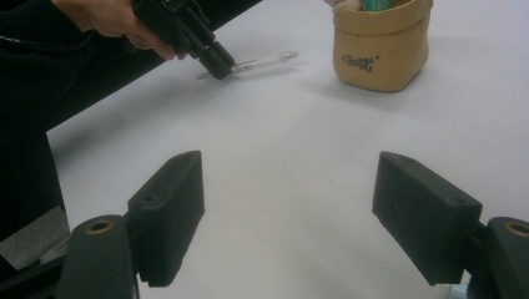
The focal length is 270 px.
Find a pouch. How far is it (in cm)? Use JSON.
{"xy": [379, 59], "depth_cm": 23.0}
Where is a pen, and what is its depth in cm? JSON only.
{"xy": [262, 60], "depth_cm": 35.6}
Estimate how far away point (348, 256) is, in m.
0.162
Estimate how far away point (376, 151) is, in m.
0.211
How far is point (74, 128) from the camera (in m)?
0.406
